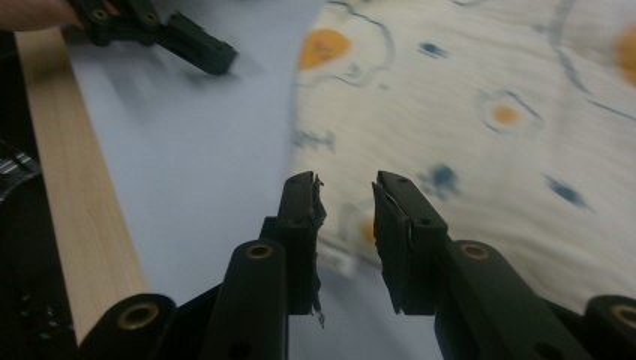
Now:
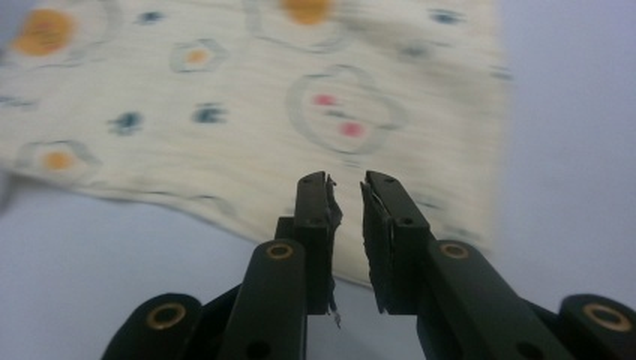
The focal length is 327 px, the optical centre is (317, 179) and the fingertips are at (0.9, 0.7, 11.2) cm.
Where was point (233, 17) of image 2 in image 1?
[540, 65]
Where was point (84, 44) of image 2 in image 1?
[368, 67]
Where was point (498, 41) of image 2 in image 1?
out of view
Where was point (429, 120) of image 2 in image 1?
out of view
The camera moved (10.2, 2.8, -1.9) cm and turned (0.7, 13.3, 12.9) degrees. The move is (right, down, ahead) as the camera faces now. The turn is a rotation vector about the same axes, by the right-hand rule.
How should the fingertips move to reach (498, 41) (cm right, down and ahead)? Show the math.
Match in image 1: out of view, so can't triangulate
Depth ≈ 18.9 cm
Right of the camera ≈ 10.6 cm
Down from the camera ≈ -8.1 cm
Offset = (right, down, depth) - fingertips = (10.6, -8.1, 18.9) - (0.9, 0.7, 11.2) = (9.7, -8.8, 7.7) cm
Is that point where the fingertips would close? no
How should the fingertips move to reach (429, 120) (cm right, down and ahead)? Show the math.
Match in image 1: out of view, so can't triangulate
Depth ≈ 16.9 cm
Right of the camera = (x - centre x) * depth / focal length = (429 - 317) * 16.9 / 327 = 5.8 cm
Down from the camera = (y - centre y) * depth / focal length = (120 - 179) * 16.9 / 327 = -3.0 cm
Offset = (right, down, depth) - fingertips = (5.8, -3.0, 16.9) - (0.9, 0.7, 11.2) = (4.9, -3.7, 5.7) cm
Is that point where the fingertips would close? no
